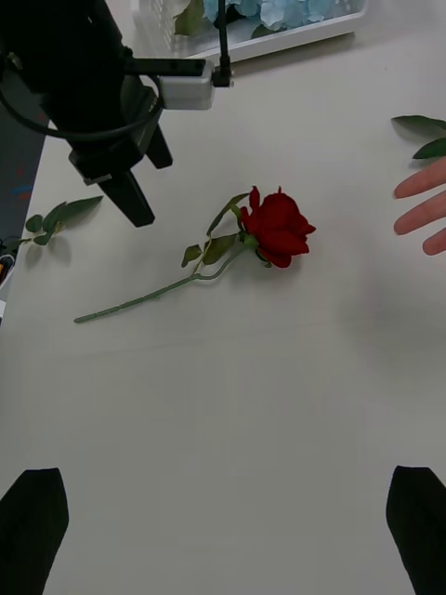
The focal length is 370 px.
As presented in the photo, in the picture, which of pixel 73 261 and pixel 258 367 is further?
pixel 73 261

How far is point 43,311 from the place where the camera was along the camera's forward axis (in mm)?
490

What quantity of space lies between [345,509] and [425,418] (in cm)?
10.7

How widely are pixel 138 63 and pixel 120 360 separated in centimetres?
29.9

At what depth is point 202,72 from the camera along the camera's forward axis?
0.276 meters

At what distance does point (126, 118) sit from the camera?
0.288 metres

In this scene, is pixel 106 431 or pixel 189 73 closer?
pixel 189 73

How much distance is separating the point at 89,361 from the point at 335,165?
0.398 m

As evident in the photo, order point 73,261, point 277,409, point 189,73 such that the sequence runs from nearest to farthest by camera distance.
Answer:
1. point 189,73
2. point 277,409
3. point 73,261

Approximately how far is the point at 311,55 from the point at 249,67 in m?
0.103

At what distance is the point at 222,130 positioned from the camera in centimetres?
56.1

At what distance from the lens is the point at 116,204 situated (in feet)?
1.083

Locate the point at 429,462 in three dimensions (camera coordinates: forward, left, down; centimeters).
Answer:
(31.0, -18.2, 14.1)

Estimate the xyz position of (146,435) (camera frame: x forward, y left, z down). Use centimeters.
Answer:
(38.1, 7.5, 14.3)

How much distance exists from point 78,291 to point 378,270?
37.6 centimetres

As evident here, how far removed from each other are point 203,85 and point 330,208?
0.766 ft

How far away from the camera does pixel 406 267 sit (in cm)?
39.2

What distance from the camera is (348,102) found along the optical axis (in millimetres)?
521

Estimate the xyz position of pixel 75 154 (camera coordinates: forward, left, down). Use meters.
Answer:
(0.298, 0.117, -0.118)

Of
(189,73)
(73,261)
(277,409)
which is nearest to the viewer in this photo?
(189,73)

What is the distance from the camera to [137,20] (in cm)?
56.0

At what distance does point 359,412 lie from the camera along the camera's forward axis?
341mm

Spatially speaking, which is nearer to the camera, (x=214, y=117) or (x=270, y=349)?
(x=270, y=349)
